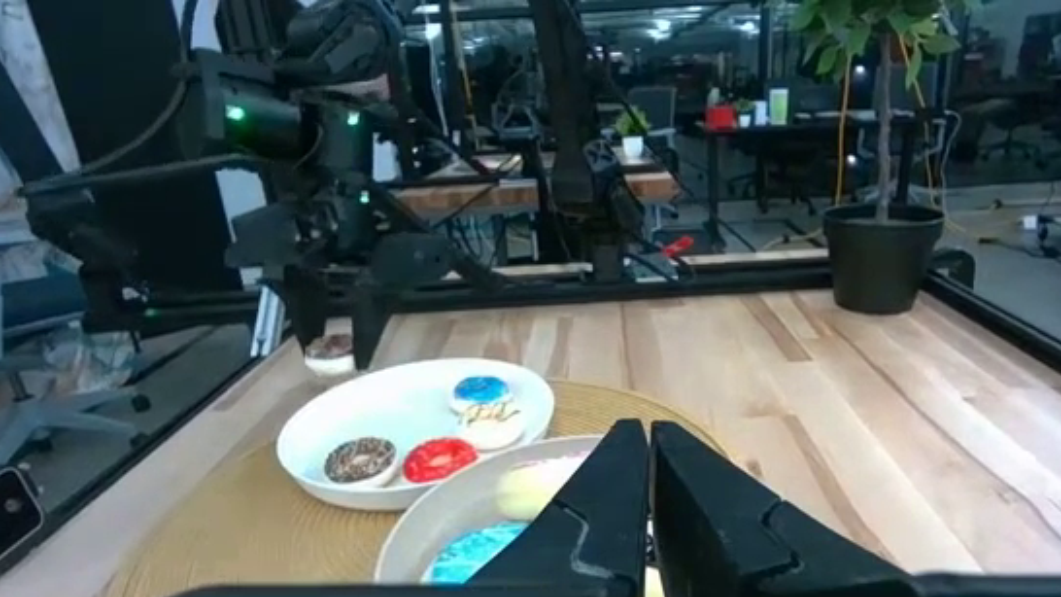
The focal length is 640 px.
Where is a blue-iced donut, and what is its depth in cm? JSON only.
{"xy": [480, 389], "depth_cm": 50.0}
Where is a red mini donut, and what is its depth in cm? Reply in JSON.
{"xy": [442, 456], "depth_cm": 40.8}
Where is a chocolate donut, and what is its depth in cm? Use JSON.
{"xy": [360, 457], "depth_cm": 41.9}
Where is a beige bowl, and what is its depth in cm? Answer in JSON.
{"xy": [455, 508], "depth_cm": 35.2}
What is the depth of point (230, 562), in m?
0.35
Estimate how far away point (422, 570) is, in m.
0.31
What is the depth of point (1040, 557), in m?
0.32
